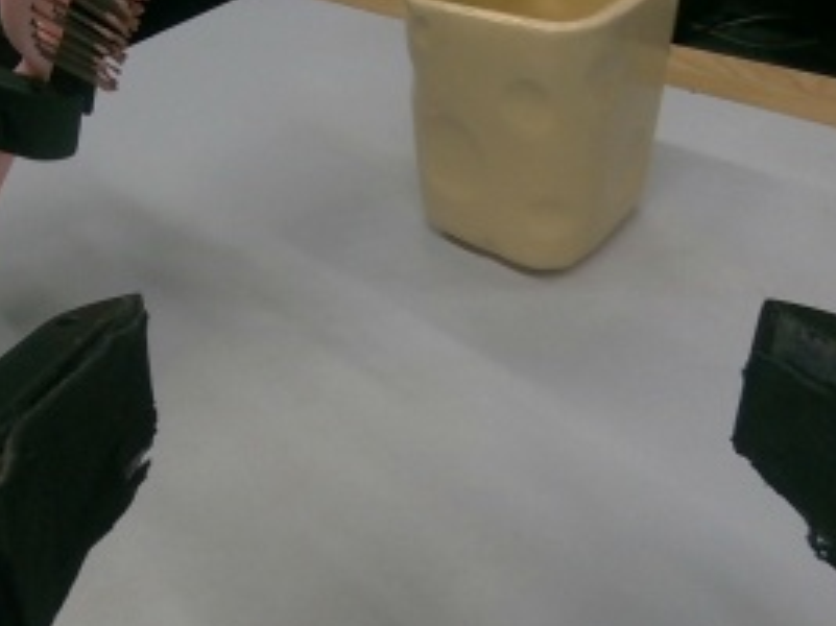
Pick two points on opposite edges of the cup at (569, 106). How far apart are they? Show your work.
Real span ~ 9.8 cm
Edges: (414, 84), (656, 119)
Apparent span = sqrt((656 - 414)**2 + (119 - 84)**2) = 245 px
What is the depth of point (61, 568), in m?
0.07
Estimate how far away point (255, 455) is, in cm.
24.3
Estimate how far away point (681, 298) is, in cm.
27.3
